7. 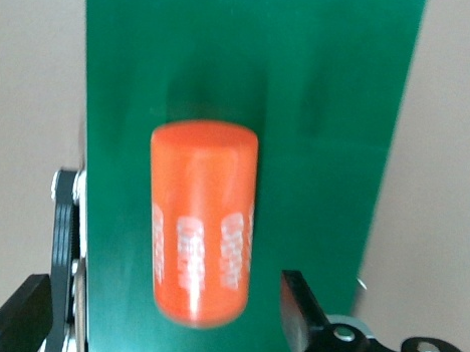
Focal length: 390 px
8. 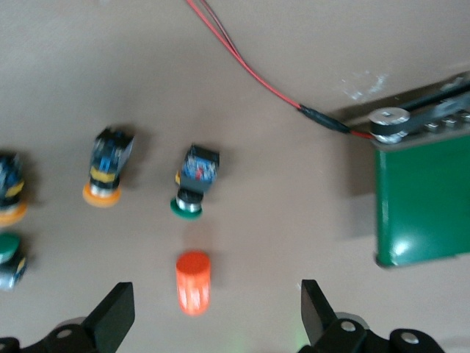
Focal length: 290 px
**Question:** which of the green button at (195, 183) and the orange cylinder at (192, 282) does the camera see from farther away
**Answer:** orange cylinder

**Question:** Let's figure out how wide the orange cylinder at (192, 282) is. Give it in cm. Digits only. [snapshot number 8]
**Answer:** 4.6

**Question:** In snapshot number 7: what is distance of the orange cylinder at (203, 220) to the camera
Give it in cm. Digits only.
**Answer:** 15.8

